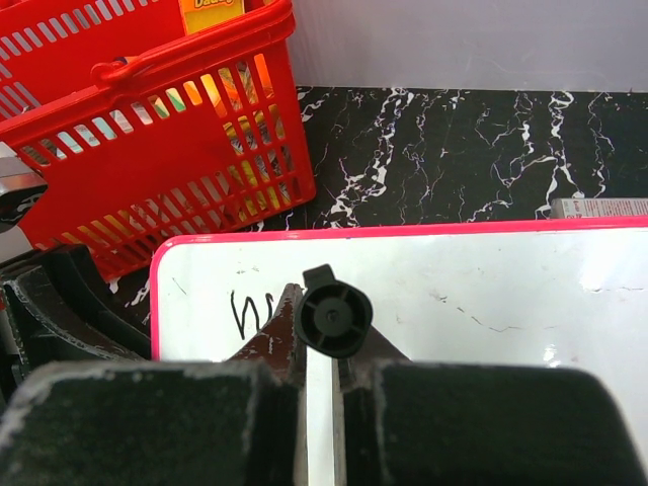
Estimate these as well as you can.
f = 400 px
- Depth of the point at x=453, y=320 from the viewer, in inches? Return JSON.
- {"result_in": 8.3}
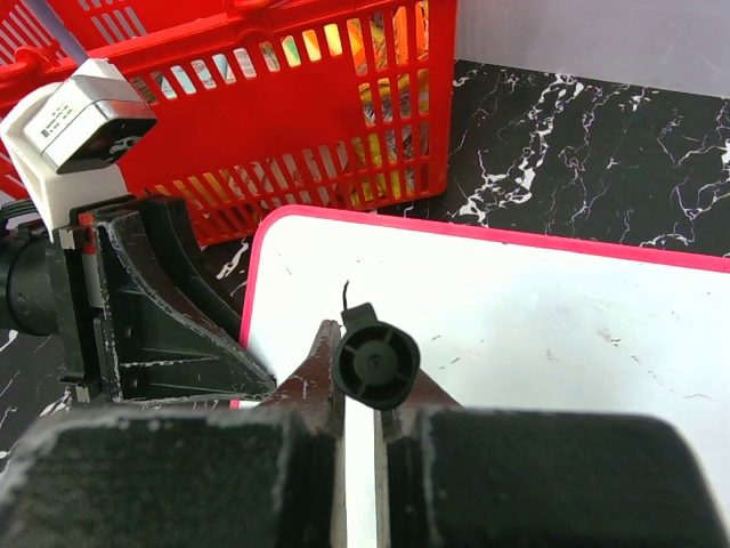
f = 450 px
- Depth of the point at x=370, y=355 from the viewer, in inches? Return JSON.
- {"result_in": 3.0}
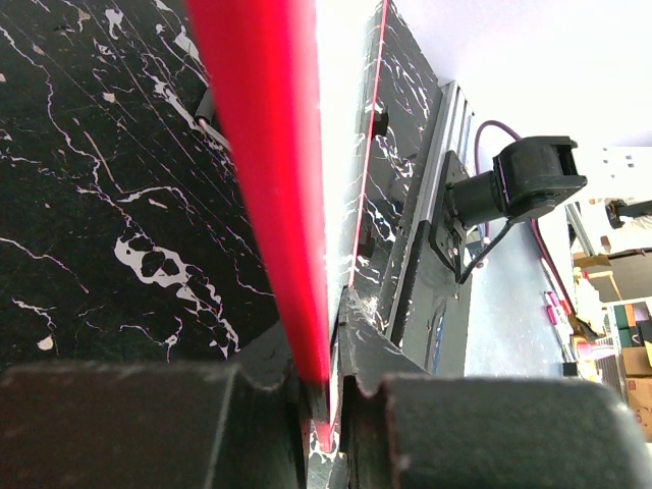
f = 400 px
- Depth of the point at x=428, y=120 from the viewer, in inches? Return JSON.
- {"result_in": 22.9}
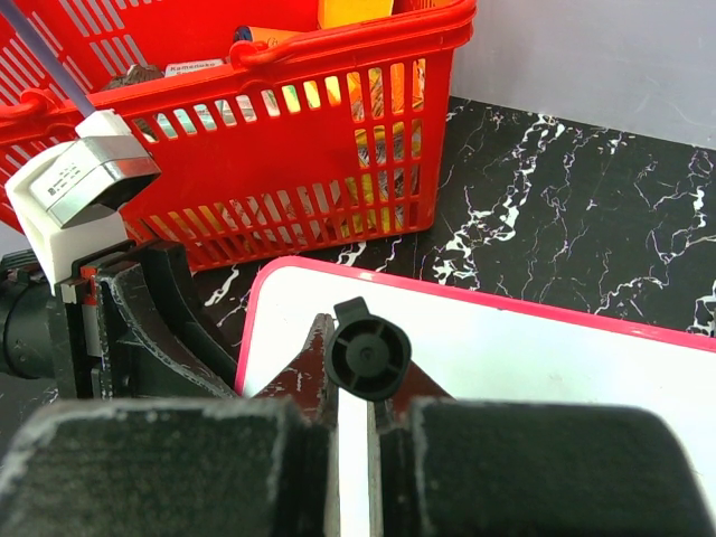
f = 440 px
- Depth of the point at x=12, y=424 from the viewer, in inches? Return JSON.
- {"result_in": 16.8}
